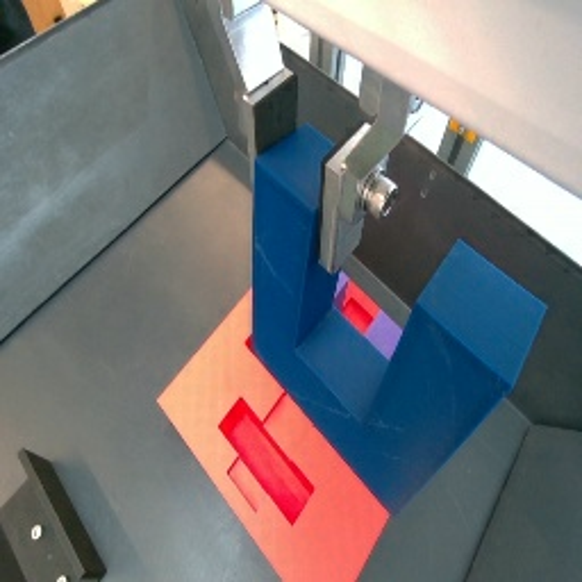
The distance between the lens and pixel (148, 287) is forty-nine centimetres.
The distance from pixel (289, 494) to pixel (337, 474) is seven centimetres.
From the lens, pixel (121, 55) is about fifty-one centimetres away.
From the viewpoint of this photo, pixel (449, 501) is thirty-nine centimetres away.
From the camera, pixel (337, 474) is more distant than pixel (478, 394) by twenty-four centimetres.
Looking at pixel (289, 494) and pixel (185, 78), what sits nearer the lens is pixel (289, 494).
